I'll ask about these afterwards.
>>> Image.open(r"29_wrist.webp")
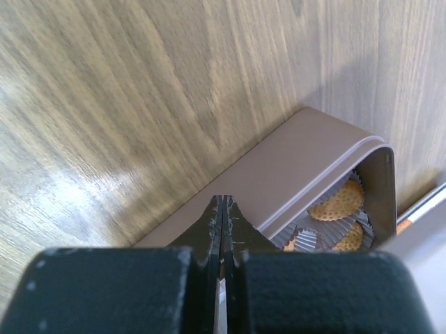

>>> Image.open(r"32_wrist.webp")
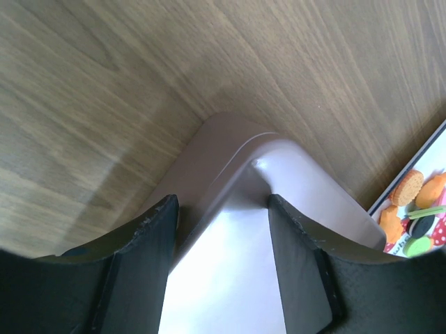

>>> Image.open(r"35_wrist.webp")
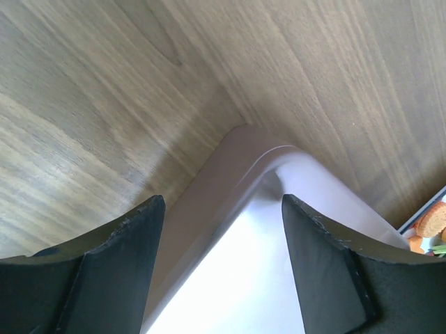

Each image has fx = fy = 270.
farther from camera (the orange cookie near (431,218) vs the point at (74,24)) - The orange cookie near (431,218).
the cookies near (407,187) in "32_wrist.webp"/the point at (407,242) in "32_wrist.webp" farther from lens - The point at (407,242) in "32_wrist.webp".
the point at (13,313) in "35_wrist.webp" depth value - 5.1 centimeters.
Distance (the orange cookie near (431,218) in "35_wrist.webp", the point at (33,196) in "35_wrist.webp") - 38.8 centimeters.
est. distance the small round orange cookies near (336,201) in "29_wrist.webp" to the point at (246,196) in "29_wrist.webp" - 9.6 centimeters.
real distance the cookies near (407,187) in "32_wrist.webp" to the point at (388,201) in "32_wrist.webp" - 2.7 centimeters.
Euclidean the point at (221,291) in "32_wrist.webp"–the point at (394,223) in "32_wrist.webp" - 28.1 centimeters.
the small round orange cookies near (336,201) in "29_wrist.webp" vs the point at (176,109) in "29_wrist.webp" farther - The small round orange cookies near (336,201) in "29_wrist.webp".
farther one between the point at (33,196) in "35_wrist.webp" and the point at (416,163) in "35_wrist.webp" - The point at (416,163) in "35_wrist.webp".
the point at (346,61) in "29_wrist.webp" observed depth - 18.8 centimeters.
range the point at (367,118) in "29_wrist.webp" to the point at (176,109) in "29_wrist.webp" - 17.3 centimeters.
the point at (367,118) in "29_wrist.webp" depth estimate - 23.2 centimeters.
